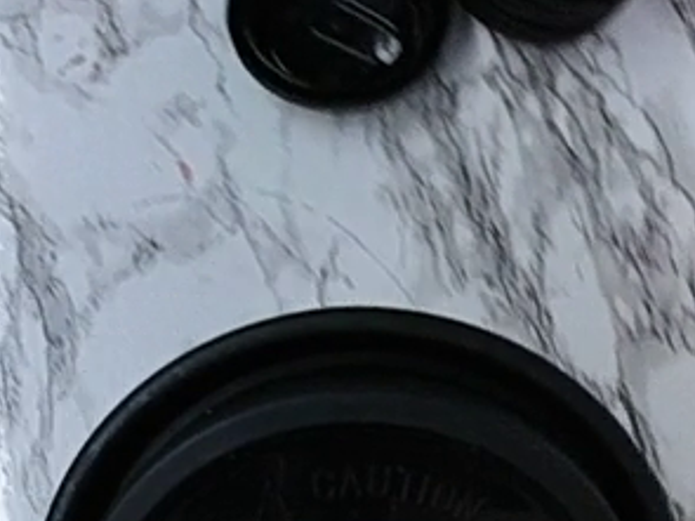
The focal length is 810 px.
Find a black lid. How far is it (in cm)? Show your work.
Location: (338, 10)
Opposite edges: (229, 12), (446, 12)
Span in pixels = 446 − 229 = 217 px
True span ≈ 8.7 cm
Depth = focal length × true span ÷ span in pixels = 810 × 8.7 ÷ 217 = 32.5 cm
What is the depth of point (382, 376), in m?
0.10
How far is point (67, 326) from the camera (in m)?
0.29
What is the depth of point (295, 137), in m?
0.32
